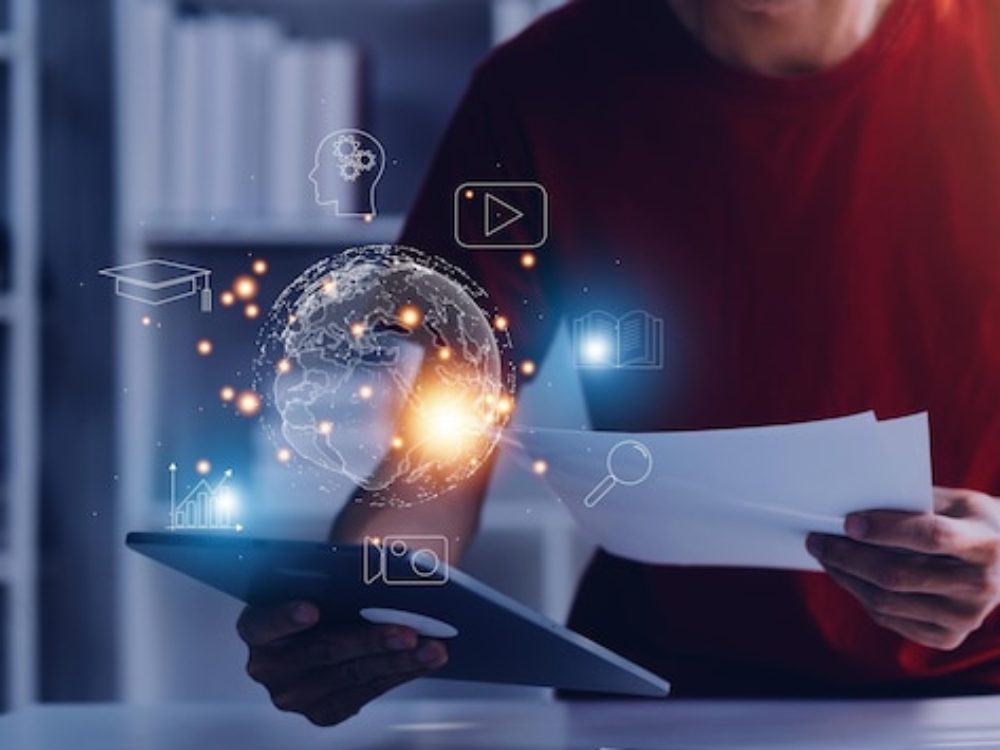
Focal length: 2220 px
### Tell me whether the black tablet at pixel (x=406, y=601) is closer to the camera than point (x=624, y=402). Answer yes or no.
yes

### I'm trying to tell which is farther from the camera, point (x=855, y=546) or point (x=817, y=313).
point (x=817, y=313)

### Find the distance between point (x=599, y=296) and the camera.
approx. 1.69 metres

### Can you estimate how far point (x=624, y=402) is from the black tablet at pixel (x=406, y=601)?
approx. 0.46 metres

